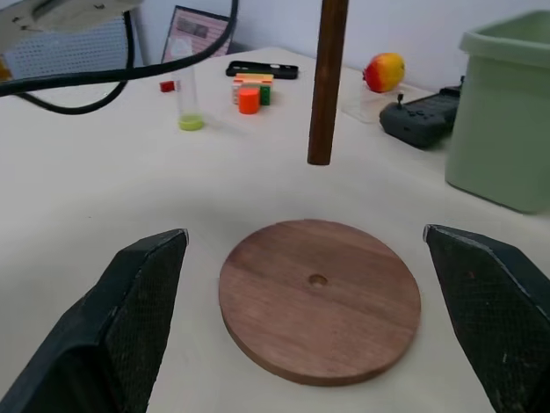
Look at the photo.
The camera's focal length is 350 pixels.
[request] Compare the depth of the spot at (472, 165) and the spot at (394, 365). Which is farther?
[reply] The farther one is the spot at (472, 165).
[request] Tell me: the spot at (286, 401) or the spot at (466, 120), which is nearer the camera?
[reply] Looks like the spot at (286, 401).
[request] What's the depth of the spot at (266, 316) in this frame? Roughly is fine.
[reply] Roughly 23 cm.
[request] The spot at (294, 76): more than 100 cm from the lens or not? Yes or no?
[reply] no
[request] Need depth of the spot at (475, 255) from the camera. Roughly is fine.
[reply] I'd estimate 8 cm.
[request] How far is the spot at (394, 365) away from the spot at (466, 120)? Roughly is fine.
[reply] It comes to 25 cm.
